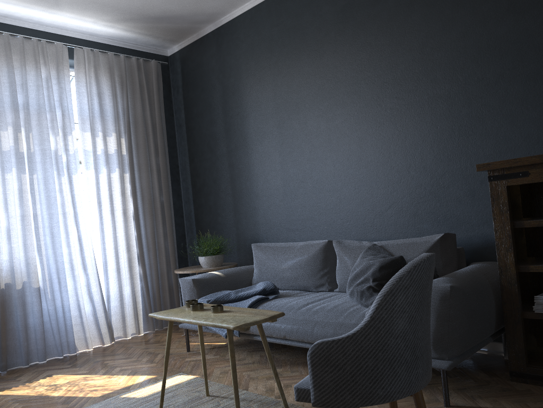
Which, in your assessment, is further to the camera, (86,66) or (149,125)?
(149,125)

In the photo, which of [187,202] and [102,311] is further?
[187,202]

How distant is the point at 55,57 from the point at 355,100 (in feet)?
8.99

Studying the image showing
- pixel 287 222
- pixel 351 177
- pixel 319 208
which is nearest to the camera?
pixel 351 177

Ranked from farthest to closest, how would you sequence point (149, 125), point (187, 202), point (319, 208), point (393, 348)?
point (187, 202), point (149, 125), point (319, 208), point (393, 348)

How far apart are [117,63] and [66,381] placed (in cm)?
301

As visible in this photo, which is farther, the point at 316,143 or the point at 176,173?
the point at 176,173

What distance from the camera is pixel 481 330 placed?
95.5 inches

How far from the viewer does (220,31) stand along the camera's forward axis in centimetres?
467

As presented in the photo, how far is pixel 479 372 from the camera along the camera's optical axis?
8.82 ft

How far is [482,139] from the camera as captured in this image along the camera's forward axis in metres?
2.95

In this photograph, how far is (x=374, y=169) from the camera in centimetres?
352

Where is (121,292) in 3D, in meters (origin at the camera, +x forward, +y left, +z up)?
(4.48, 1.43, -0.77)

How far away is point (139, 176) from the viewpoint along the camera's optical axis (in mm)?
4759

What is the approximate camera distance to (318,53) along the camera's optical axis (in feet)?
12.5

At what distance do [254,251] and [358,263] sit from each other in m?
1.22

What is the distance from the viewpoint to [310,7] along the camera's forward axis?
3.85 m

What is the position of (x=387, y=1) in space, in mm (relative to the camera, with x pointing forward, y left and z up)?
(3356, -831, 1494)

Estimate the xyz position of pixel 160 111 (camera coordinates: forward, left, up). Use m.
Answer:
(4.96, 1.17, 1.05)

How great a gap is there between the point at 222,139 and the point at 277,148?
787mm

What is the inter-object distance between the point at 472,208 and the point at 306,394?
194 cm

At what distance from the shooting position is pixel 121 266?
4489mm

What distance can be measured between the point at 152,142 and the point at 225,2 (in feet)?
5.02
